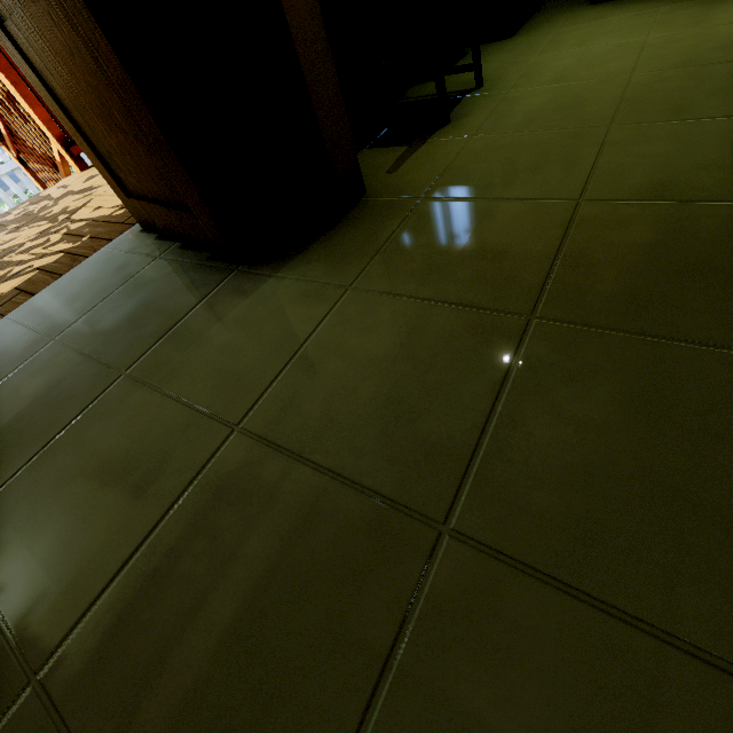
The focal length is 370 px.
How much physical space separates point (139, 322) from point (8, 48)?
1098mm

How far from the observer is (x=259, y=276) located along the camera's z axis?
1.24 meters

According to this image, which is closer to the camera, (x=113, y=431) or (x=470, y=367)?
(x=470, y=367)

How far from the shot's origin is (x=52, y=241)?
2096 mm

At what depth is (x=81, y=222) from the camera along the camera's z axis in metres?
2.18

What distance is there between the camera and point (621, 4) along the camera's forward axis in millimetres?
2242

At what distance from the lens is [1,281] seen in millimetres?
1875

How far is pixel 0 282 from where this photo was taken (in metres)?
1.87

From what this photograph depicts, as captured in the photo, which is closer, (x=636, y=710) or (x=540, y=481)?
(x=636, y=710)

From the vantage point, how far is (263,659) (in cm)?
53

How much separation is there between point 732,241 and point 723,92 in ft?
2.87

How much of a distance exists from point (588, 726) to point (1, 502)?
121 centimetres

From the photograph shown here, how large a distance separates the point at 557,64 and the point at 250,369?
7.10ft

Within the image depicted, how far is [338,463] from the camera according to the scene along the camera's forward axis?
2.32 feet

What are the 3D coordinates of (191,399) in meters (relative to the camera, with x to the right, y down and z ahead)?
(-0.44, 0.08, 0.93)

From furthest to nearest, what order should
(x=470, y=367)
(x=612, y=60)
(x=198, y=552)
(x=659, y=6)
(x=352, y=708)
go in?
(x=659, y=6) > (x=612, y=60) > (x=470, y=367) > (x=198, y=552) > (x=352, y=708)

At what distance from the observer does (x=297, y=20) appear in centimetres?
99

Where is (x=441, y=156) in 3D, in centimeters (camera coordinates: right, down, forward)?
(30, -85, 149)

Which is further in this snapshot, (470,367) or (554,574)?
(470,367)

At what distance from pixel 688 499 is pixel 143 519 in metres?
0.94

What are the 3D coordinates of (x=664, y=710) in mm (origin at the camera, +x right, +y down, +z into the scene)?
(330, 380, 405)

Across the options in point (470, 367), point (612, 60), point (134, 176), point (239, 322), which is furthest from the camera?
point (612, 60)

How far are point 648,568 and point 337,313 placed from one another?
80 cm
